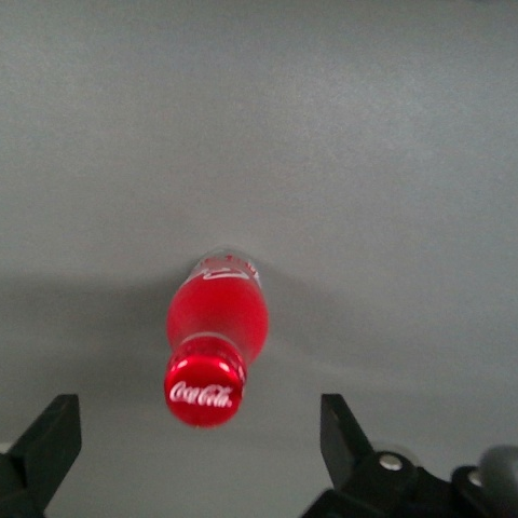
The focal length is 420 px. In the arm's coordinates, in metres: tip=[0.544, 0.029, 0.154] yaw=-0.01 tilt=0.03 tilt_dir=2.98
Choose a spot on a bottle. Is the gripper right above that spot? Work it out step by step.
Bottle: pixel (218, 310)
Where the gripper would land: (195, 402)
Gap right in the picture: about 0.007 m
Gap up in the picture: about 0.026 m
Picture right, in the arm's axes = (cos(yaw), sin(yaw)) = (cos(-0.01), sin(-0.01)) = (1.000, -0.010)
Picture up, in the arm's axes = (-sin(yaw), cos(yaw)) = (0.010, 1.000)
Move = gap right * picture right + gap up * picture up = 0.007 * (1.000, -0.010) + 0.026 * (0.010, 1.000) = (0.007, 0.026) m
New position = tip + move = (0.544, 0.029) + (0.007, 0.026) = (0.551, 0.055) m
Length of the move = sqrt(0.007^2 + 0.026^2) = 0.027 m
Lined up (within 0.02 m)? 0.027 >= 0.02, so no
